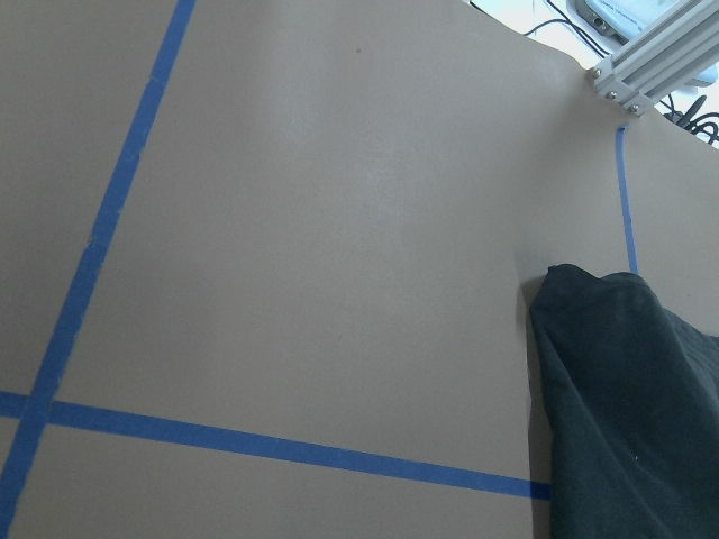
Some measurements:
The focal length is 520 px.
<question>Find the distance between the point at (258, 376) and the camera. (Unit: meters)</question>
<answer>approx. 0.271 meters</answer>
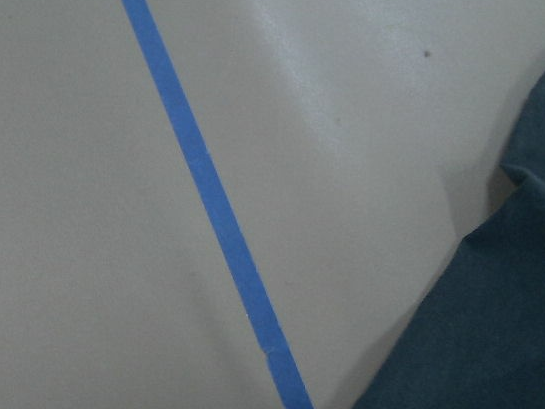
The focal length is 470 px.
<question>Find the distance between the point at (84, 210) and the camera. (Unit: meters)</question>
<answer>approx. 0.184 meters</answer>
